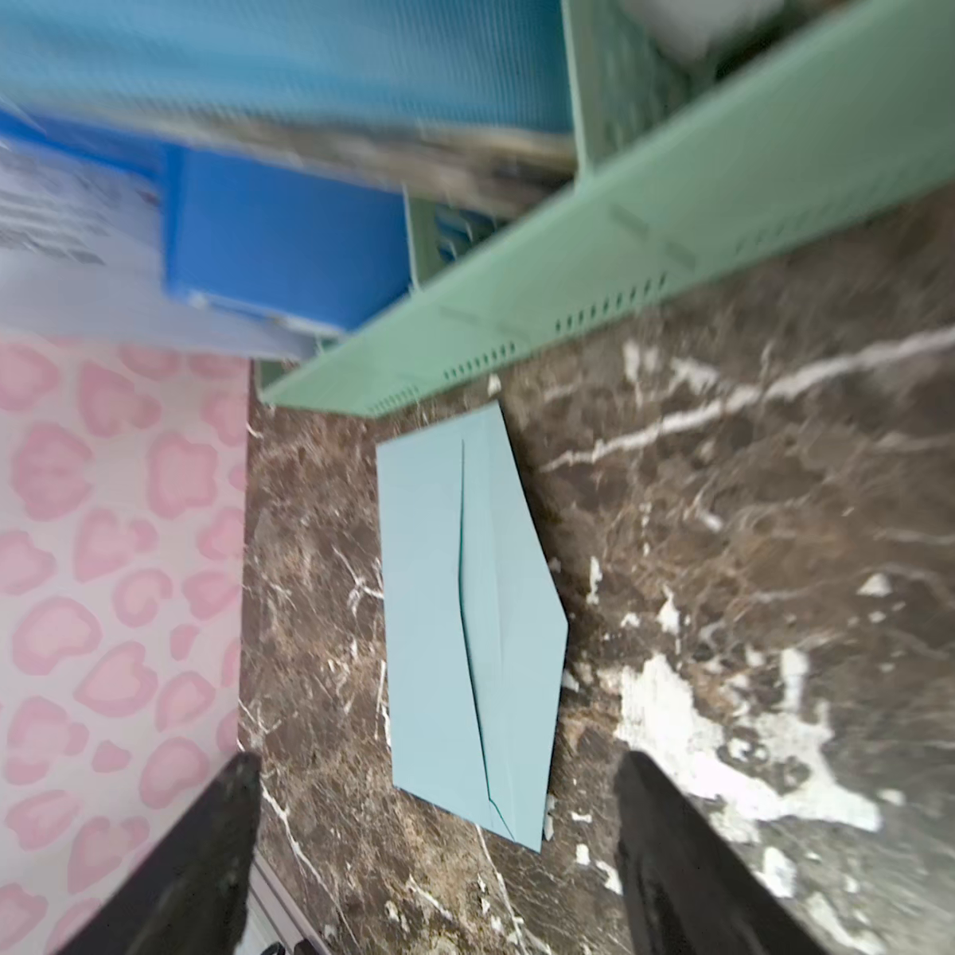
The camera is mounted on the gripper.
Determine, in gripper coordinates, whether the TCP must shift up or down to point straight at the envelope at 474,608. In gripper coordinates, the vertical direction toward the envelope at 474,608 is down.
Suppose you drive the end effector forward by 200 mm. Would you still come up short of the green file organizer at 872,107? no
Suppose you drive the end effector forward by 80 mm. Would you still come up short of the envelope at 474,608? yes
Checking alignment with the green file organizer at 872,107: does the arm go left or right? I'm going with right.
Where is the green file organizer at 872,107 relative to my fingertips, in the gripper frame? You'd move 107 mm right, 106 mm up and 95 mm forward.
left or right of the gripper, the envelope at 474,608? The envelope at 474,608? right.
